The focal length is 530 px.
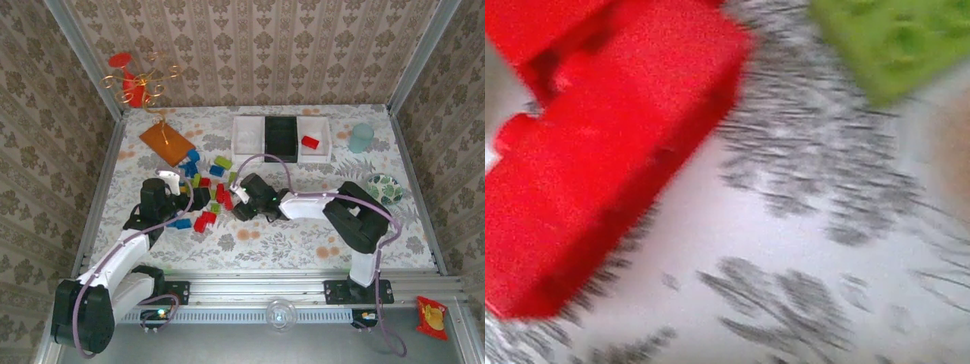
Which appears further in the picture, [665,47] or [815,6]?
[815,6]

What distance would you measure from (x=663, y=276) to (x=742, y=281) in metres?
0.017

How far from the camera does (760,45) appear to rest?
128 mm

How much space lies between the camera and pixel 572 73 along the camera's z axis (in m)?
0.091

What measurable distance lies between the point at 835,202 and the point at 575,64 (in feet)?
0.206

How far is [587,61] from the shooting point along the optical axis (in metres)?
0.093

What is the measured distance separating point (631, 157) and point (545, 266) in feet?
0.073

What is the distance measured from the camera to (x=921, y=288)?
0.116 m

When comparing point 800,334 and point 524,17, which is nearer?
point 524,17

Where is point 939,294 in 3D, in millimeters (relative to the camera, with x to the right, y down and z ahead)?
(45, 24, 116)

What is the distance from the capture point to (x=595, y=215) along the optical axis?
0.084m

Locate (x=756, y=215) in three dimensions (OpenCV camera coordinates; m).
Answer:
(0.006, 0.008, 0.118)

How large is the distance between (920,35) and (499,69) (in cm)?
9.6

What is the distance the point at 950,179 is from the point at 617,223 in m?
0.075

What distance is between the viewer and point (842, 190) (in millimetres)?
120

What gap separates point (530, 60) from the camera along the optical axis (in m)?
0.091

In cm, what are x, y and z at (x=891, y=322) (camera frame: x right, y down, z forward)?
(3.5, 3.0, 11.4)

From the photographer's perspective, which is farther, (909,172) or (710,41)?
(909,172)

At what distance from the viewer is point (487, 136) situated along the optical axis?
118 mm

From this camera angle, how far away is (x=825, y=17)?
0.122 m
